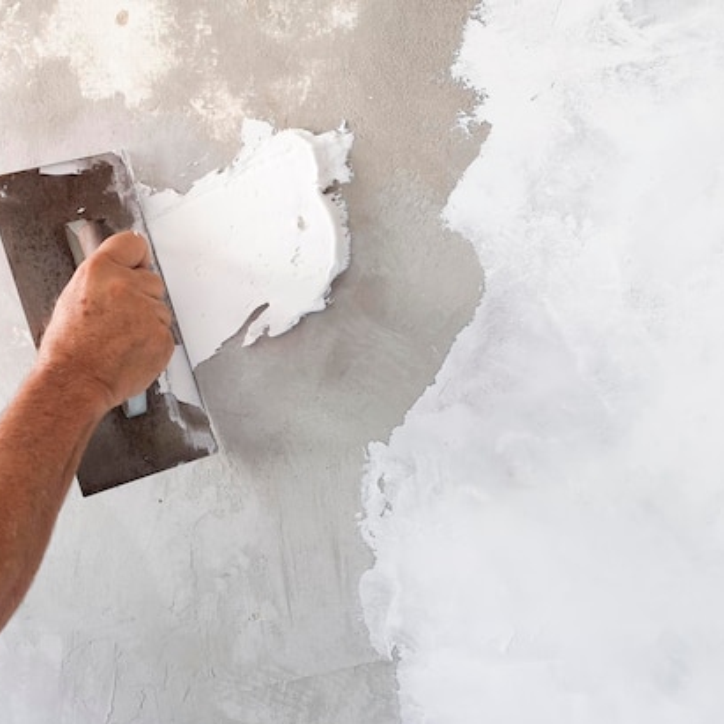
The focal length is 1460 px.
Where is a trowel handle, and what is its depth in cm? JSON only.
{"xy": [81, 251], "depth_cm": 120.1}
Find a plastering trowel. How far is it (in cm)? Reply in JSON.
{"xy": [44, 270], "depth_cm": 120.7}
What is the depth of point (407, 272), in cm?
116.1
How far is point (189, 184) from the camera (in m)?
1.206
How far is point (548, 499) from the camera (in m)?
1.134
